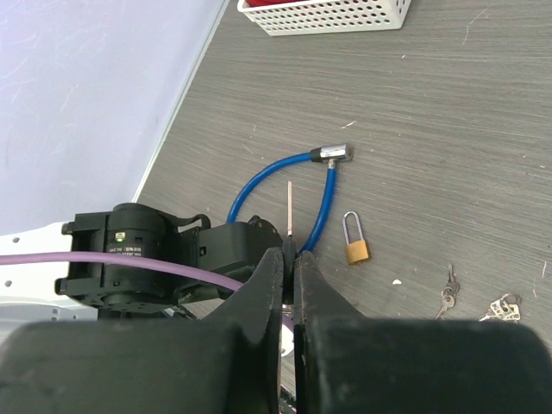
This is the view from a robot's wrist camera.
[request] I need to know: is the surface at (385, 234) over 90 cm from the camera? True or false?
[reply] false
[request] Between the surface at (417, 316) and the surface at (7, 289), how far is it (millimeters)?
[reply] 395 mm
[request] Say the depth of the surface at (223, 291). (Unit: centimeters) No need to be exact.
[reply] 34 cm
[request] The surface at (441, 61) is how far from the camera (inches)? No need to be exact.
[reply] 19 in
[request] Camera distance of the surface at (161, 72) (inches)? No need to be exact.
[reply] 35 in
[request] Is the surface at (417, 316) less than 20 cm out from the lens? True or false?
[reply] false
